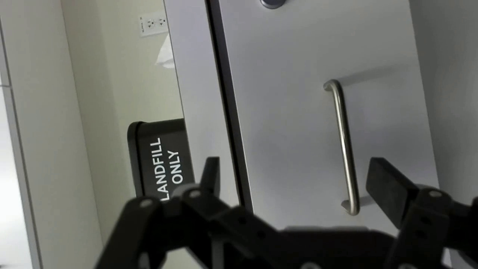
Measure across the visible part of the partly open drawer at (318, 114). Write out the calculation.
Physical size: about 15.9 cm
Opposite edges: (240, 127), (424, 97)
Size in the image = sqrt((424 - 240)^2 + (127 - 97)^2) = 186 px
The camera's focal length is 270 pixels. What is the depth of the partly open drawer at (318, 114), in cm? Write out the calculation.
Distance = focal length * physical size / size in the image = 270 * 15.9 / 186 = 23.1 cm
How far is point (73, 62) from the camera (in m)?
0.883
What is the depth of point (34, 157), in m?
0.630
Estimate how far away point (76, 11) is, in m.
0.881
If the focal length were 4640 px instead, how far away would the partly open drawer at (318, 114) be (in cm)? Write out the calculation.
Distance = focal length * physical size / size in the image = 4640 * 15.9 / 186 = 396.6 cm
